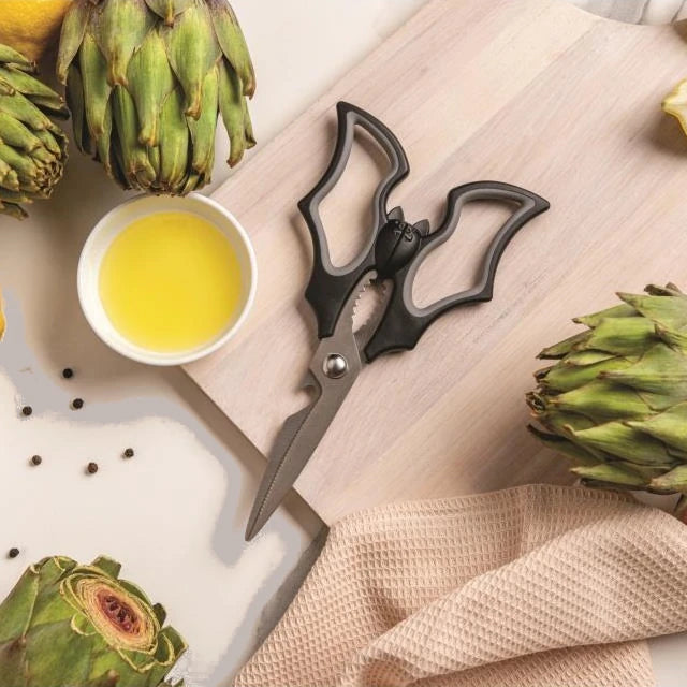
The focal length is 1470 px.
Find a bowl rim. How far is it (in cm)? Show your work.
Position in the image: (139, 350)
Edge pixels: (81, 305), (257, 260)
Size in the image = √((257 - 81)² + (305 - 260)²) = 182 px
Physical size ≈ 8.8 cm
Depth = focal length · physical size / size in the image = 1470 · 8.8 / 182 = 71.1 cm
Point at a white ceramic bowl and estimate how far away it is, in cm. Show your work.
Position in the image: (116, 228)
Edge pixels: (79, 301), (247, 238)
Size in the image = √((247 - 79)² + (301 - 238)²) = 179 px
Physical size ≈ 8.7 cm
Depth = focal length · physical size / size in the image = 1470 · 8.7 / 179 = 71.4 cm
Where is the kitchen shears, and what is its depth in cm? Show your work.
Position in the image: (349, 286)
Edge pixels: (246, 537), (458, 186)
Size in the image = √((458 - 246)² + (537 - 186)²) = 410 px
Physical size ≈ 20.2 cm
Depth = focal length · physical size / size in the image = 1470 · 20.2 / 410 = 72.4 cm
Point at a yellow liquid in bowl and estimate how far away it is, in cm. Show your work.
Position in the image: (171, 282)
Edge pixels: (100, 291), (240, 274)
Size in the image = √((240 - 100)² + (291 - 274)²) = 141 px
Physical size ≈ 7.0 cm
Depth = focal length · physical size / size in the image = 1470 · 7.0 / 141 = 73.0 cm
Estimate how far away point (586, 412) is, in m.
0.657
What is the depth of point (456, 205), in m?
0.725
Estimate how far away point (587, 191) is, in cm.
74.1
